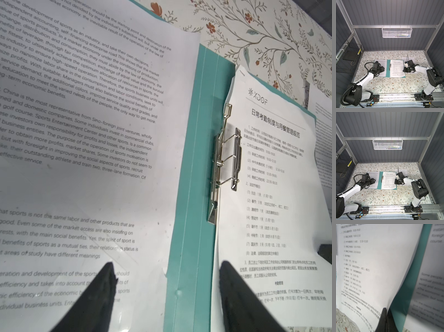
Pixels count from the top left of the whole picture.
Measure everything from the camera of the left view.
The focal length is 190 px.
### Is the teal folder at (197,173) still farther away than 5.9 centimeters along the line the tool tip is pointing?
Yes.

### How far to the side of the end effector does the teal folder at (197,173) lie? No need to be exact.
Right: 4 centimeters.

